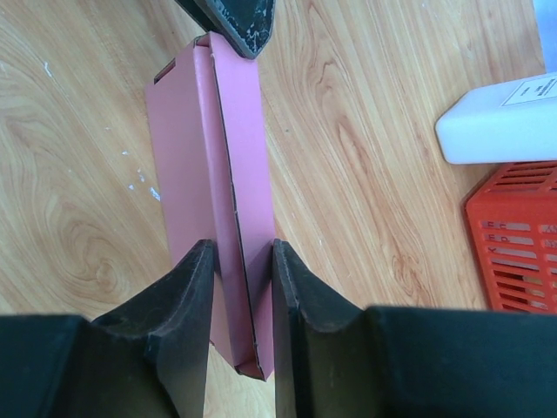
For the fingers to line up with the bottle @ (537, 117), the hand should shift twenty-two centimetres right.
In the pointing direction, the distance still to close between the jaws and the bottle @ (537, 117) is fourteen centimetres.
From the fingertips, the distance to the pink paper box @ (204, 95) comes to six centimetres.
